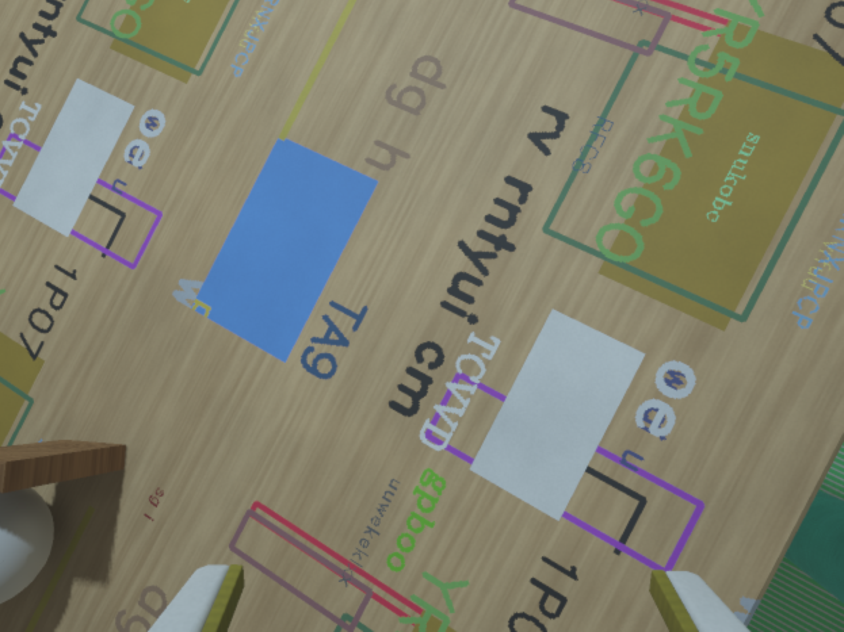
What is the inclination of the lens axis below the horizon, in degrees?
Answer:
76
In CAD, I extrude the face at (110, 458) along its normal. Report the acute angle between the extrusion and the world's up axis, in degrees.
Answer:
90
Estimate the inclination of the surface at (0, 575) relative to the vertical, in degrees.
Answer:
25
